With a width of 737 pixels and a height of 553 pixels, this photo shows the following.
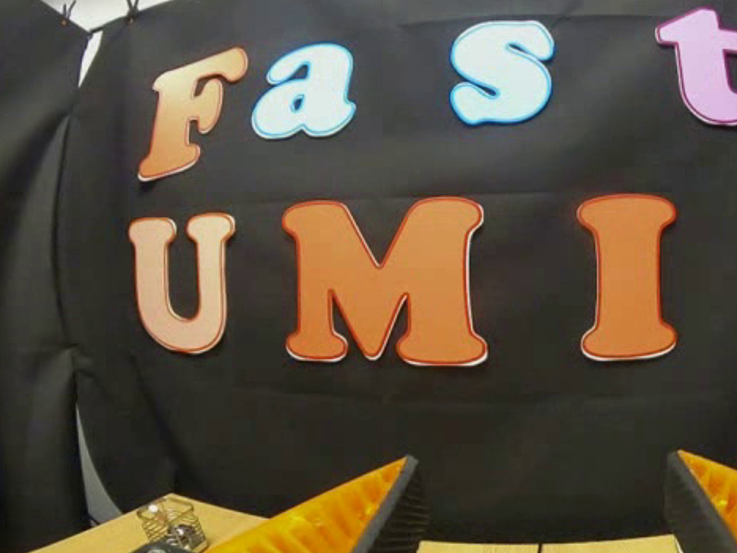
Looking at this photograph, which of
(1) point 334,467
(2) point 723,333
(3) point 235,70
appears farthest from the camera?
(3) point 235,70

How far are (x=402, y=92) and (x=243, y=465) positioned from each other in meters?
0.845

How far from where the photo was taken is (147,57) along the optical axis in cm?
108.3

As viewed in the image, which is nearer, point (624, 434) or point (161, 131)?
point (624, 434)

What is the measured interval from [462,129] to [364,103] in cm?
19.4

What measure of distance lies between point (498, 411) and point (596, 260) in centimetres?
32.1

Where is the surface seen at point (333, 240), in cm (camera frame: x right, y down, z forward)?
(-6.2, -6.8, 86.2)

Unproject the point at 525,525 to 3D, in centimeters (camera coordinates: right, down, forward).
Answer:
(23.1, 49.6, 74.7)

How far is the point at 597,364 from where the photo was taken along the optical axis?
71.9 centimetres

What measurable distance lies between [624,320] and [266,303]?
0.607 metres

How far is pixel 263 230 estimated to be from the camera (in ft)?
2.963

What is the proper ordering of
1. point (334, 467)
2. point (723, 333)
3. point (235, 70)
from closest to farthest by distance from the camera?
1. point (723, 333)
2. point (334, 467)
3. point (235, 70)

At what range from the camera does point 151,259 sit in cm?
98.3

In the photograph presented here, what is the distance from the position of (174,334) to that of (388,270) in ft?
1.553

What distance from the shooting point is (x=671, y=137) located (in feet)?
2.289

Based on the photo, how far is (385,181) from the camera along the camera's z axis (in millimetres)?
841

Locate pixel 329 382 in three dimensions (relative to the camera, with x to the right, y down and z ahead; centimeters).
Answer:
(-7.4, 20.4, 85.6)

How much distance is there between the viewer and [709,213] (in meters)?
0.669

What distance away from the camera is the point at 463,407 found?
0.788 m

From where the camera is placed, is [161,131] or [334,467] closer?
[334,467]

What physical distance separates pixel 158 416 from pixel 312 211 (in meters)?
0.602

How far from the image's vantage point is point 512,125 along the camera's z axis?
0.788m

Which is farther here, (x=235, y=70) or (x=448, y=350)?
(x=235, y=70)
